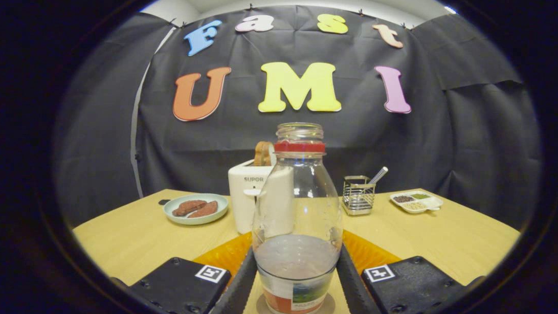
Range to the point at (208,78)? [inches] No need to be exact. Looks like 27 in.
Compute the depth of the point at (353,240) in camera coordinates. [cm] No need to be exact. Maybe 10 cm.
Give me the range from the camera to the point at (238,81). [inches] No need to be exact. Roughly 26 in.
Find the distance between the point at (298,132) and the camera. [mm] Looks like 93 mm.
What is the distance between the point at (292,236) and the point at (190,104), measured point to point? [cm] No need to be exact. It comes to 81 cm.
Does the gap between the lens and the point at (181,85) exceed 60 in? no
